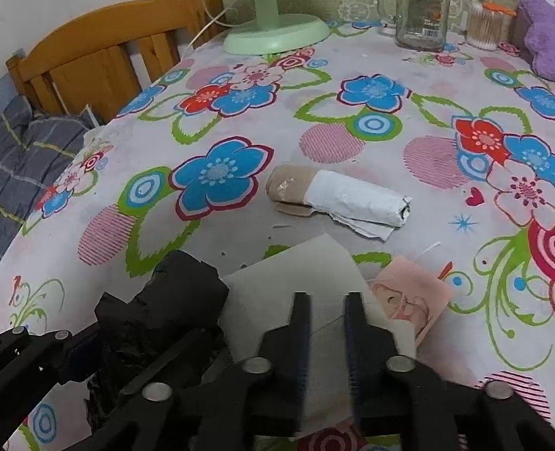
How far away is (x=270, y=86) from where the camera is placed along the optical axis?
1.100 ft

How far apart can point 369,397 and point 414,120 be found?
0.253 m

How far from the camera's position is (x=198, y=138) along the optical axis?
0.953 ft

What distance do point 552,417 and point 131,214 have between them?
0.312m

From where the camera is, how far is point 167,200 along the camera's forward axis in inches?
9.48

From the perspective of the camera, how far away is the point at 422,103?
0.897 feet

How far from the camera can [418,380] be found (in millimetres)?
68

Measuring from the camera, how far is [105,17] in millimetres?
571

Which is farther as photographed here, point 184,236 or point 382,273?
point 184,236

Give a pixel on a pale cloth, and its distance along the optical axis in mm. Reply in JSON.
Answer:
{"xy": [297, 277], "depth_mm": 151}

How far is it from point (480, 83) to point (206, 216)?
335 mm

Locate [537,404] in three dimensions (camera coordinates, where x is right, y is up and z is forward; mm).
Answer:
(126, -93, 101)

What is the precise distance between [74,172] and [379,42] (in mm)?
437

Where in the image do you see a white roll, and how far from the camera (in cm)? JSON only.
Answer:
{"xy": [354, 199], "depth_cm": 18.6}

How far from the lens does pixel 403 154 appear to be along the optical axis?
0.750 ft

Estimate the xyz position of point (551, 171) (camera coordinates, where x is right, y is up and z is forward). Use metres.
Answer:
(0.227, 0.046, 0.192)

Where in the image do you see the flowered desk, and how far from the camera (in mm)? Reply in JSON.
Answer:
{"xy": [432, 111], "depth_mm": 262}

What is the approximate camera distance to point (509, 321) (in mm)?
134

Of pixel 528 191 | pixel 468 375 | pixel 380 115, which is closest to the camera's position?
pixel 468 375

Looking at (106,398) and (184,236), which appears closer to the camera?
(106,398)
